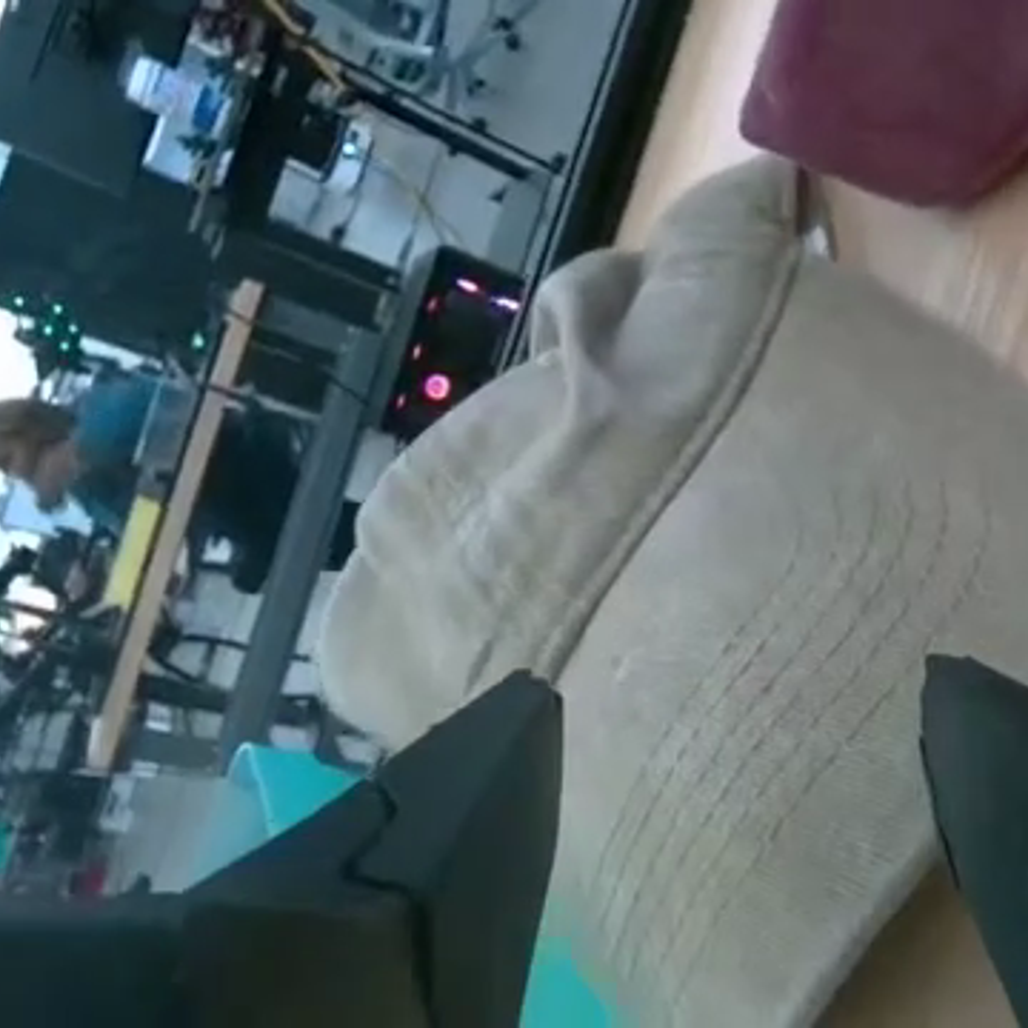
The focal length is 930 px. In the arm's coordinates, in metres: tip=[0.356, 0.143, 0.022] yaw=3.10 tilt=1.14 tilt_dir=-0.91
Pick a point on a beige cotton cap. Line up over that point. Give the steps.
Beige cotton cap: pixel (758, 501)
Going straight down, the gripper lands at: (904, 717)
Offset right in the picture: about -0.022 m
Offset up in the picture: about 0.040 m
Picture right, in the arm's axes = (cos(yaw), sin(yaw)) = (cos(3.10), sin(3.10)) = (-0.999, 0.042)
Picture up, in the arm's axes = (-sin(yaw), cos(yaw)) = (-0.042, -0.999)
Move = offset right * picture right + offset up * picture up = -0.022 * (-0.999, 0.042) + 0.040 * (-0.042, -0.999) = (0.020, -0.041) m
New position = tip + move = (0.356, 0.143) + (0.020, -0.041) = (0.376, 0.102) m
Distance to move = sqrt(0.020^2 + (-0.041)^2) = 0.046 m
Lined up already (within 0.02 m)? 0.046 >= 0.02, so no
